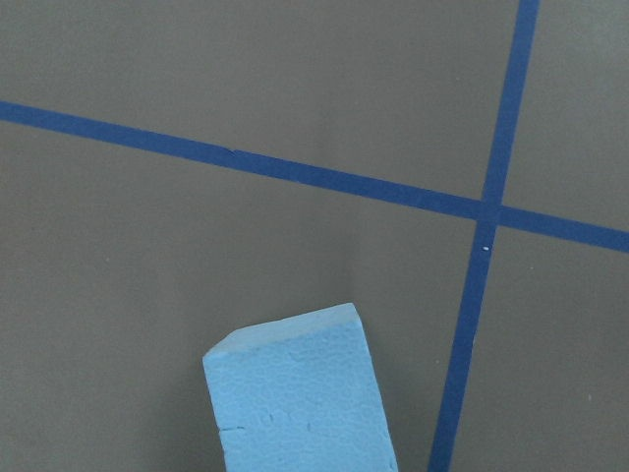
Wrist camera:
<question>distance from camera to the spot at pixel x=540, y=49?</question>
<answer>22.5 cm</answer>
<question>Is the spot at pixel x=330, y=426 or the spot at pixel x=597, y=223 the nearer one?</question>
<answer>the spot at pixel x=330, y=426</answer>
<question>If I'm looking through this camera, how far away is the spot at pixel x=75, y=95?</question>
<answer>23.2 cm</answer>
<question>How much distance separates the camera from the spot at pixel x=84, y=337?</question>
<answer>22.6 cm</answer>
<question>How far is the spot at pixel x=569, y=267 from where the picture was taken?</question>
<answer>22.0 cm</answer>
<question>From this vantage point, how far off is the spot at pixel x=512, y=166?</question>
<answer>22.3 cm</answer>
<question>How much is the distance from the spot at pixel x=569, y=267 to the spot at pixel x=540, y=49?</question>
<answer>10.9 cm</answer>
